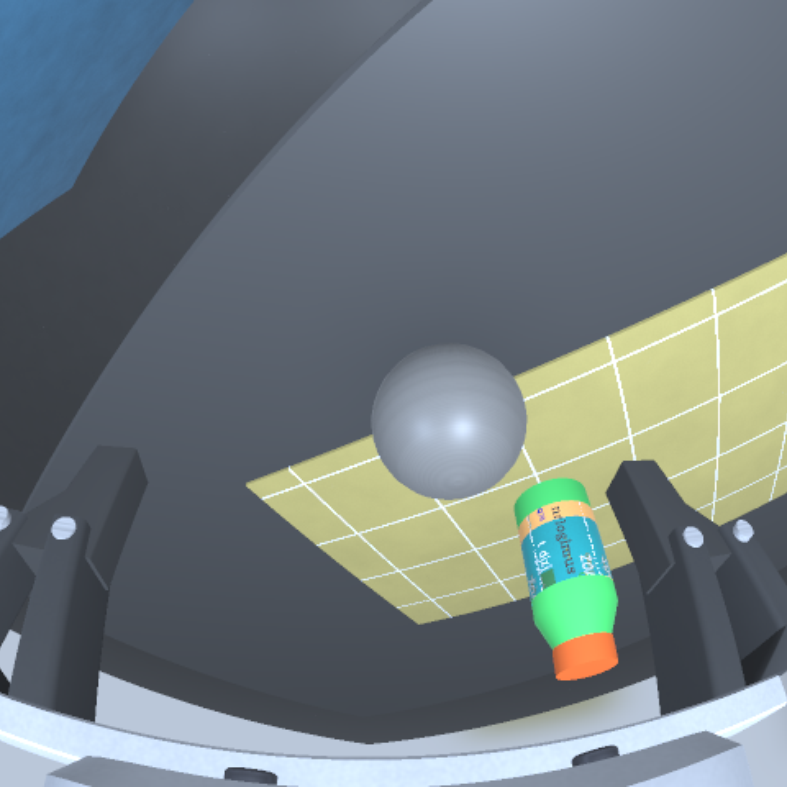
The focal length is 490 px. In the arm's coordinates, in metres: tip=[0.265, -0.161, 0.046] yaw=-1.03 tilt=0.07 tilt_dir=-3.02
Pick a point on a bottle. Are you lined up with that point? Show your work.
Bottle: at (568, 577)
Going straight down, the gripper lands at: (381, 261)
Error right in the picture ≈ 0.096 m
Error up in the picture ≈ -0.115 m
Picture right, in the arm's axes = (cos(yaw), sin(yaw)) = (cos(-1.03), sin(-1.03)) = (0.515, -0.857)
Picture up, in the arm's axes = (-sin(yaw), cos(yaw)) = (0.857, 0.515)
Move = error right × picture right + error up × picture up = 0.096 × (0.515, -0.857) + (-0.115) × (0.857, 0.515) = (-0.049, -0.141) m
New position = tip + move = (0.265, -0.161) + (-0.049, -0.141) = (0.216, -0.302) m
Length of the move = √((-0.049)² + (-0.141)²) = 0.149 m
Lined up (within 0.02 m)? 0.149 ≥ 0.02, so no
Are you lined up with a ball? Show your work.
Ball: at (448, 422)
Going straight down, the gripper lands at: (381, 261)
Error right in the picture ≈ 0.022 m
Error up in the picture ≈ -0.028 m
Picture right, in the arm's axes = (cos(yaw), sin(yaw)) = (cos(-1.03), sin(-1.03)) = (0.515, -0.857)
Picture up, in the arm's axes = (-sin(yaw), cos(yaw)) = (0.857, 0.515)
Move = error right × picture right + error up × picture up = 0.022 × (0.515, -0.857) + (-0.028) × (0.857, 0.515) = (-0.013, -0.033) m
New position = tip + move = (0.265, -0.161) + (-0.013, -0.033) = (0.252, -0.194) m
Length of the move = √((-0.013)² + (-0.033)²) = 0.035 m
Lined up (within 0.02 m)? 0.035 ≥ 0.02, so no
